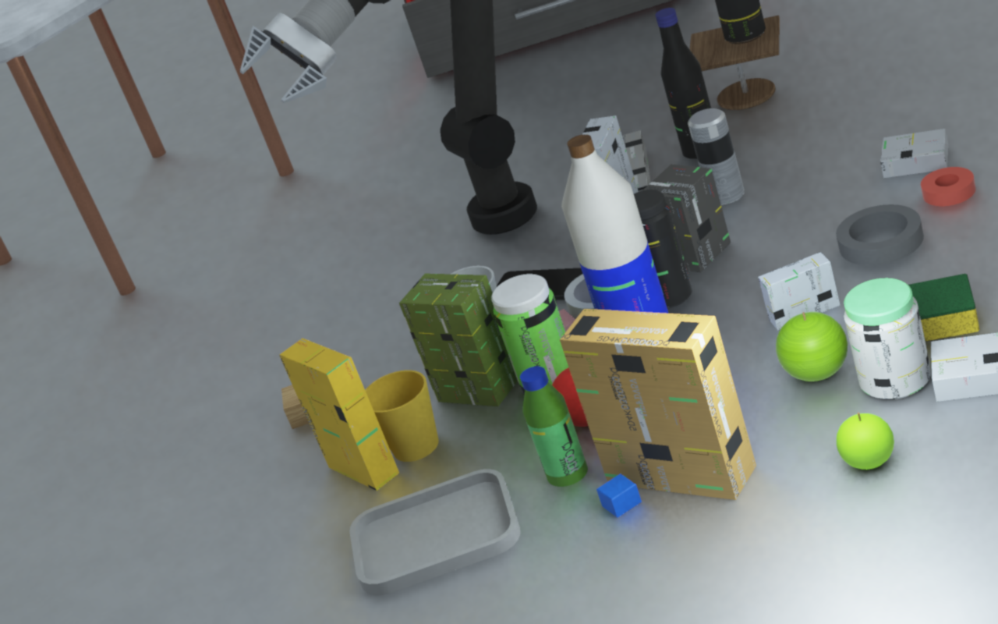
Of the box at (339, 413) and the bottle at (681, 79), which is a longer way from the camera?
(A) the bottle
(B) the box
(A) the bottle
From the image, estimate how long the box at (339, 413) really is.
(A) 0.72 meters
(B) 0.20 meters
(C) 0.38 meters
(B) 0.20 meters
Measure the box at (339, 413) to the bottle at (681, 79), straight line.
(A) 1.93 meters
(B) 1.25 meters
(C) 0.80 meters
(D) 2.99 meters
(C) 0.80 meters
